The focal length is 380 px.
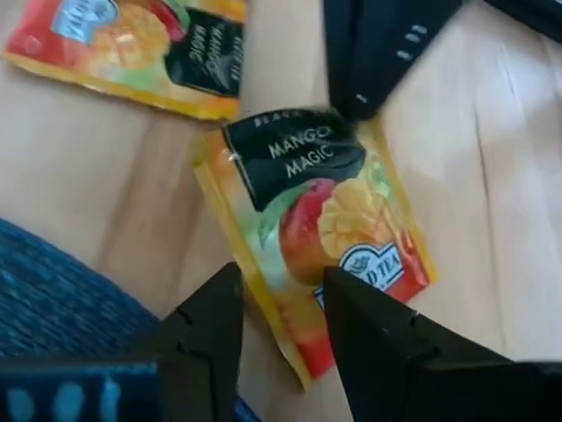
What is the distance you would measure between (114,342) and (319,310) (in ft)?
0.180

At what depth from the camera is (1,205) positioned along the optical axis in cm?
9.5

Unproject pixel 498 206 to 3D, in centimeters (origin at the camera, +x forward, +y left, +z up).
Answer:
(18.6, -10.2, 0.2)

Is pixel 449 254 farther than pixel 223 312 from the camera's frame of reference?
Yes

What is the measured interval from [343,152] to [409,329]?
2.45 inches

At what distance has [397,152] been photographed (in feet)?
0.569

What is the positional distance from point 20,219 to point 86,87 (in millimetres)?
50

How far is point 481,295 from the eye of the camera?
0.153 meters

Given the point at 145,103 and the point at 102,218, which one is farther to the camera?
the point at 145,103

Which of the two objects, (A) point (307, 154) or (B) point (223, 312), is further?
(A) point (307, 154)

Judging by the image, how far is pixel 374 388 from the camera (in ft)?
0.248

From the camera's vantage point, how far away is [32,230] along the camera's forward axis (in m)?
0.096

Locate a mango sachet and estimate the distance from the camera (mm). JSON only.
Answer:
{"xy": [314, 229], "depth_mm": 108}

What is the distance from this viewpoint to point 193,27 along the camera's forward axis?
0.149m

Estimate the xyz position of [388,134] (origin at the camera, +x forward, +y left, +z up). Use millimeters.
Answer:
(177, -48, 35)

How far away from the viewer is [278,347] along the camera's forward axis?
4.34 inches

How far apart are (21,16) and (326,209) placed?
4.82 inches

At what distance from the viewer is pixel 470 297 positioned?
150 mm
